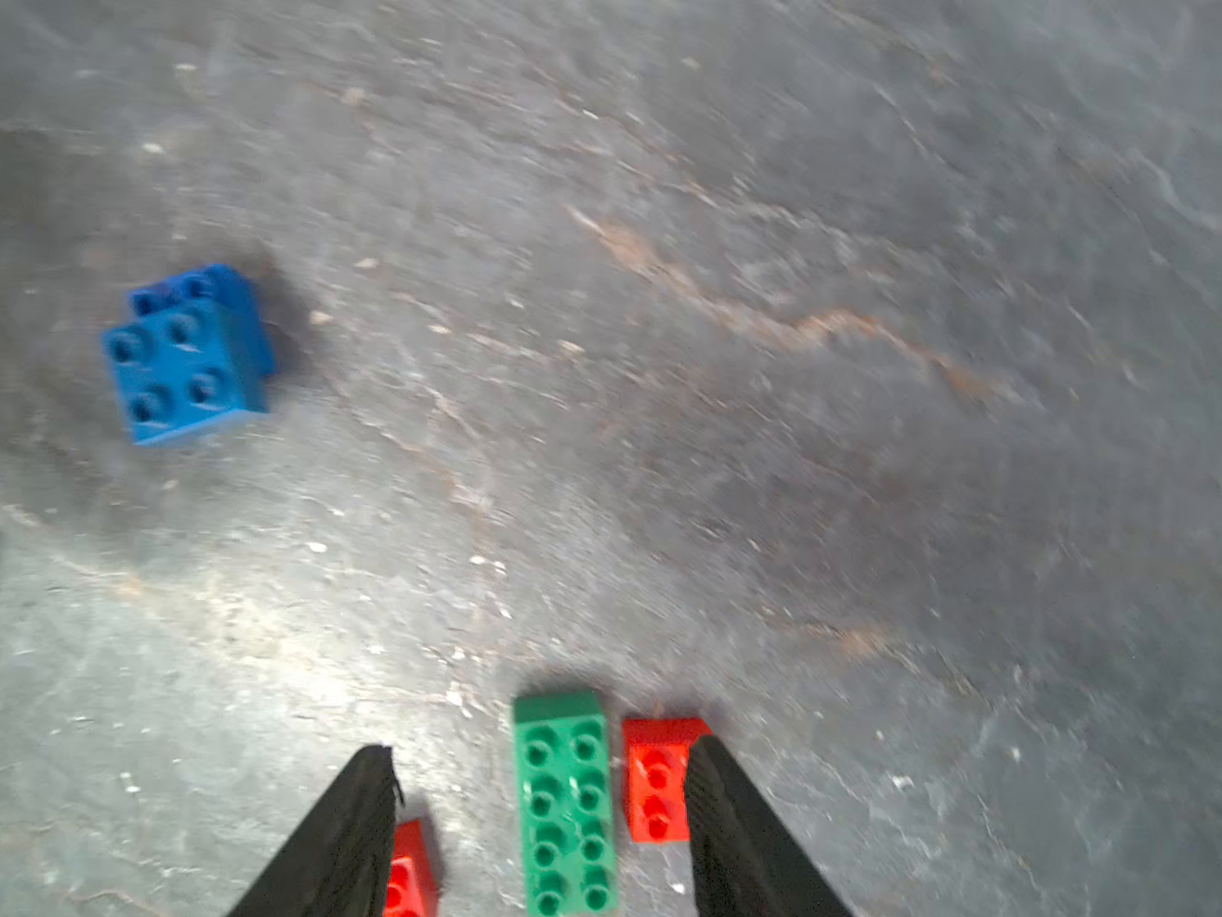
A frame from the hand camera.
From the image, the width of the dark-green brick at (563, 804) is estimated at 31 mm.
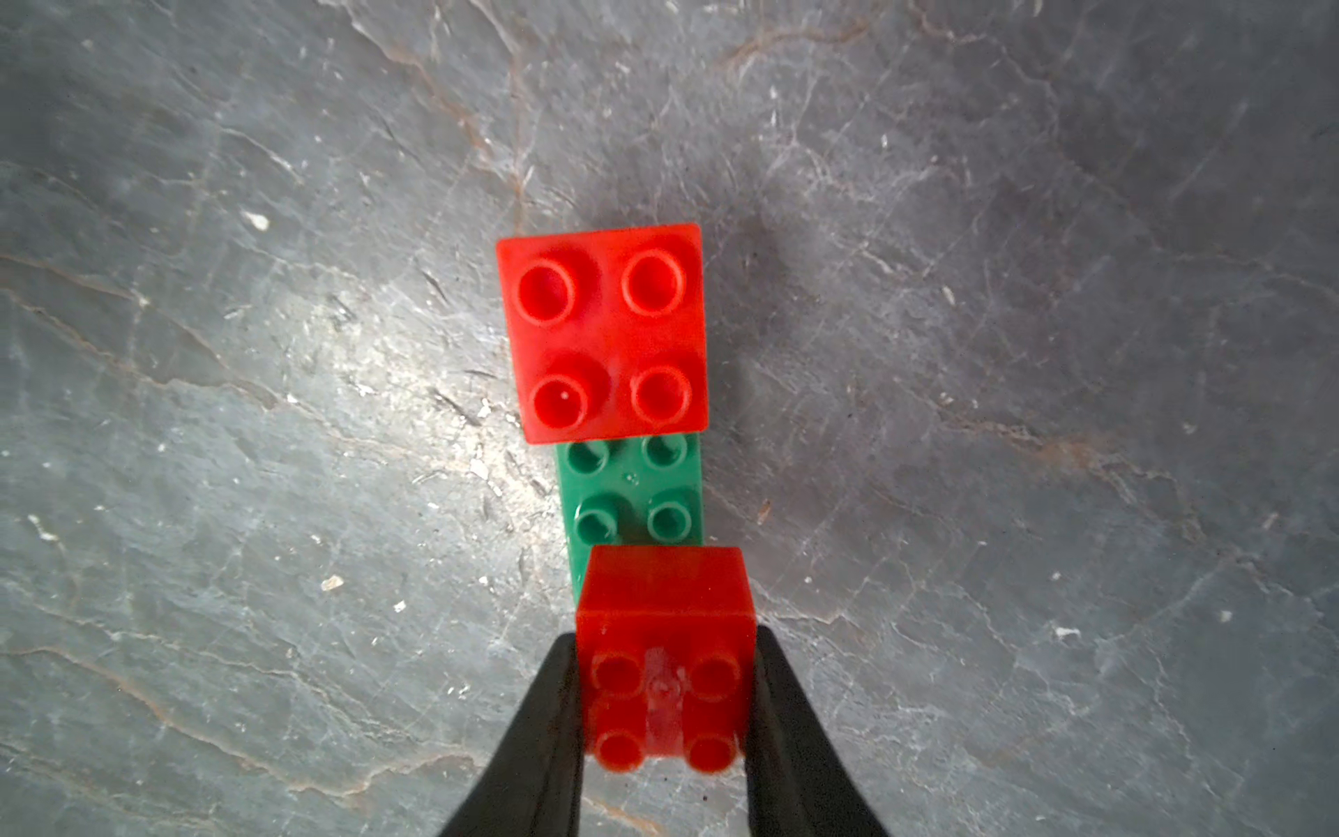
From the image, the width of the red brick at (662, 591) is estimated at 30 mm.
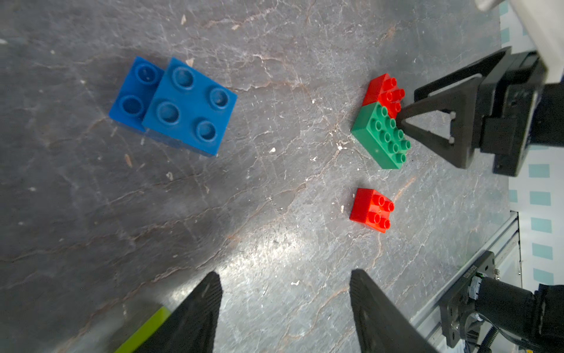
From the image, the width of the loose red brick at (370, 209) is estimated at 37 mm.
